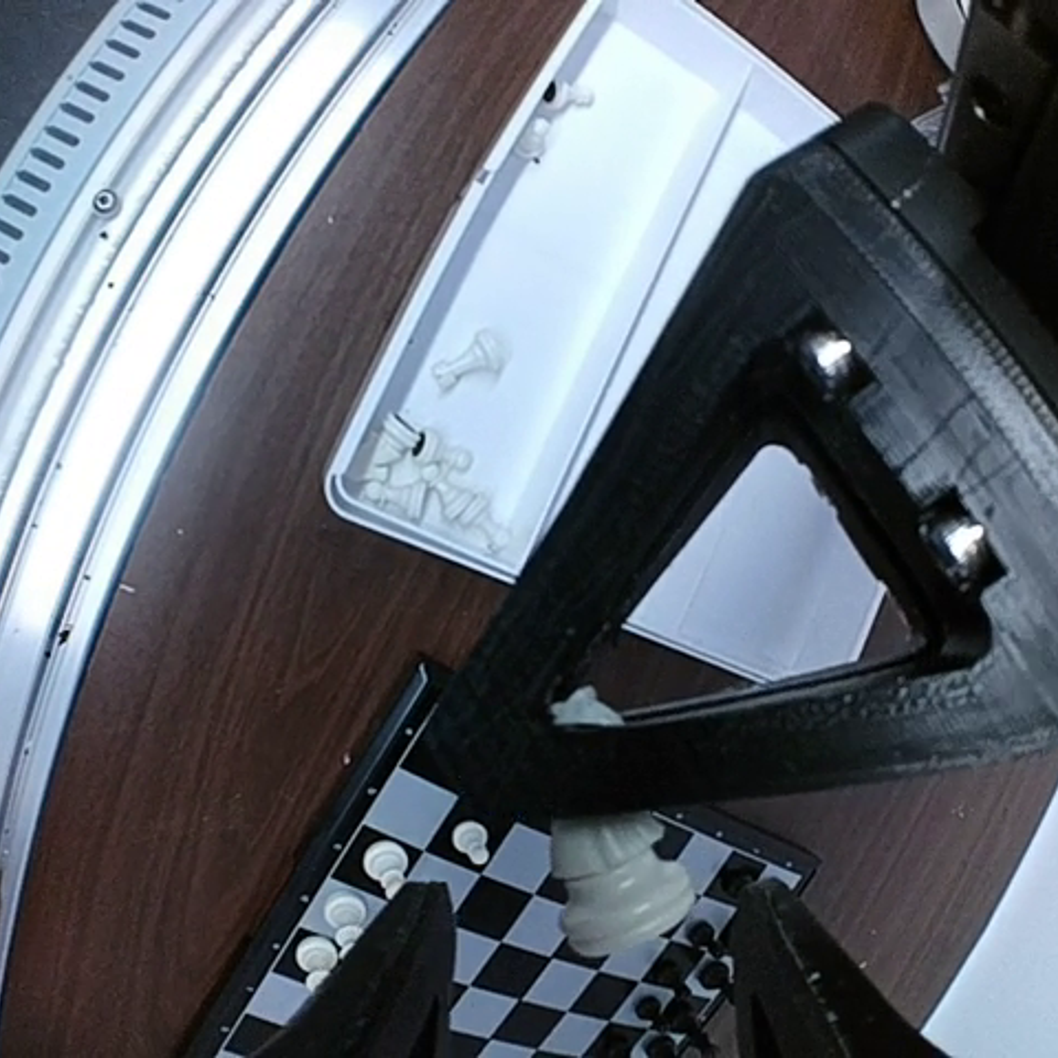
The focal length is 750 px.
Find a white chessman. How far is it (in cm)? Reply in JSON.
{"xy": [486, 358], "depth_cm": 29.9}
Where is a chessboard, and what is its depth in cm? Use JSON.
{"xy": [530, 997], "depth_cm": 34.0}
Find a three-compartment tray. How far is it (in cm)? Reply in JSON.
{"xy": [578, 236], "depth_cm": 31.7}
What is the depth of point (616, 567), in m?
0.079
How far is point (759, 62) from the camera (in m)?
0.301
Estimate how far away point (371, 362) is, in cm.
29.2
